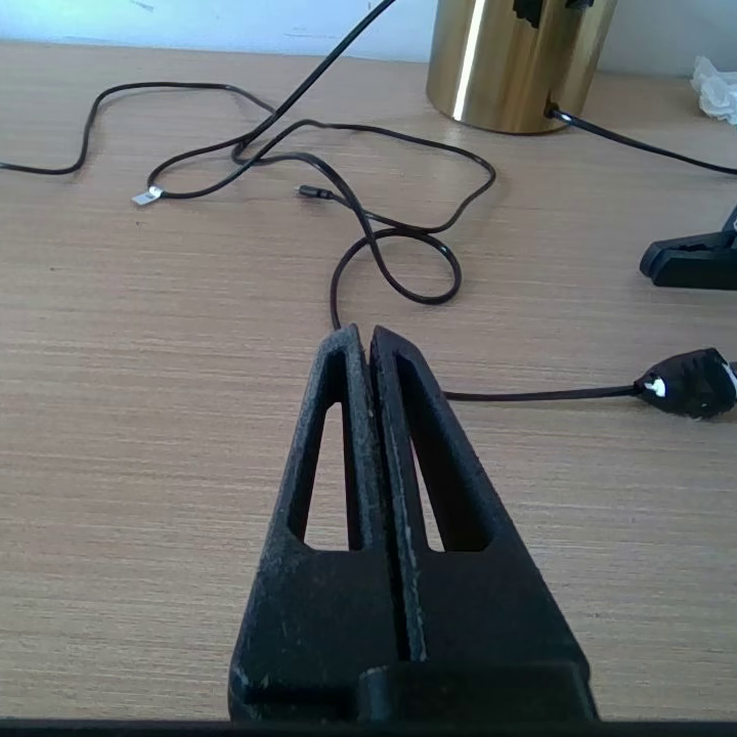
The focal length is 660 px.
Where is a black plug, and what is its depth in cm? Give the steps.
Pixel: (692, 385)
Edge pixels: (688, 353), (704, 418)
Size in pixels = √((704 - 688)² + (418 - 353)²) = 67 px
Real size ≈ 3.3 cm
Depth = focal length · real size / size in pixels = 660 · 3.3 / 67 = 32.5 cm
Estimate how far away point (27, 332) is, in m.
0.345
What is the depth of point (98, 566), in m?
0.262
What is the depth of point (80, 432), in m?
0.305
